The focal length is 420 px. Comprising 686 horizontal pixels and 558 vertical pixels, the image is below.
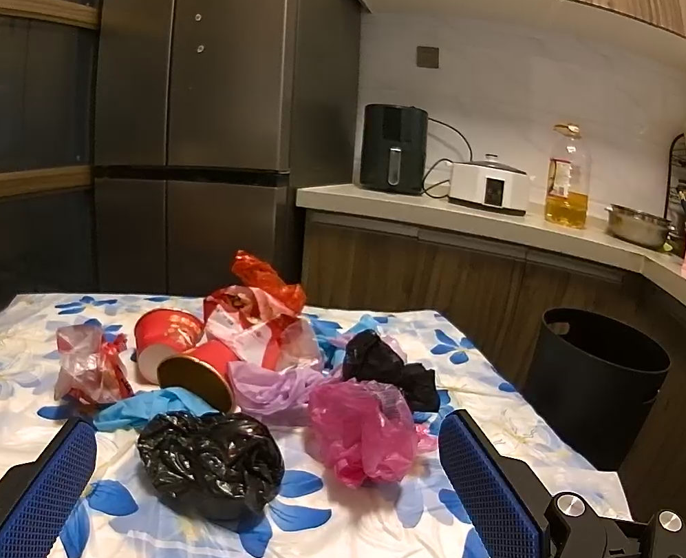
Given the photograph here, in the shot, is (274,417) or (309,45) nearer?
(274,417)

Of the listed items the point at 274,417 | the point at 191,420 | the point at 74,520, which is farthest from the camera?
the point at 274,417

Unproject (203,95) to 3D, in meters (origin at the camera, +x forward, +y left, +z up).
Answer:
(1.019, 0.360, 0.506)

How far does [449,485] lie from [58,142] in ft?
4.825

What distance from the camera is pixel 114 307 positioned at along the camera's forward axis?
0.576m

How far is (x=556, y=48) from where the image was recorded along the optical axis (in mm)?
1303

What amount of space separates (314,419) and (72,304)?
0.468 meters

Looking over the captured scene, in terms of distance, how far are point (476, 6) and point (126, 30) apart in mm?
1199

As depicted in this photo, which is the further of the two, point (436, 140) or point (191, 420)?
point (436, 140)

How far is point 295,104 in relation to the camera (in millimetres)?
1046

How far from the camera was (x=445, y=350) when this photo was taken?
628mm

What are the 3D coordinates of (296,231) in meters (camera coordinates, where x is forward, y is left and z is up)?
(1.172, 0.128, 0.133)

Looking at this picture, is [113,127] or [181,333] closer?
[181,333]

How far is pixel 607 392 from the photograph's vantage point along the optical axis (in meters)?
0.435

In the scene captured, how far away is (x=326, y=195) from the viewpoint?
112.0 centimetres

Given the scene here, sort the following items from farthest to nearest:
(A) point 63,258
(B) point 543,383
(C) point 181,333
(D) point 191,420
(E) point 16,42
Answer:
1. (A) point 63,258
2. (E) point 16,42
3. (B) point 543,383
4. (C) point 181,333
5. (D) point 191,420

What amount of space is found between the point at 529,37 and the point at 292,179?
113.5 centimetres

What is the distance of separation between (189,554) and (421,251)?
38.10 inches

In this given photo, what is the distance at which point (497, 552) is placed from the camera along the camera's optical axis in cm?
7.4

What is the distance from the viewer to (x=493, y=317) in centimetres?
107.9

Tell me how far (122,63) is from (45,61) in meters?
0.285

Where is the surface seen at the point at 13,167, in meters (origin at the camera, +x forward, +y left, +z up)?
(0.966, 0.992, 0.372)

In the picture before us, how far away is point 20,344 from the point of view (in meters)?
0.404
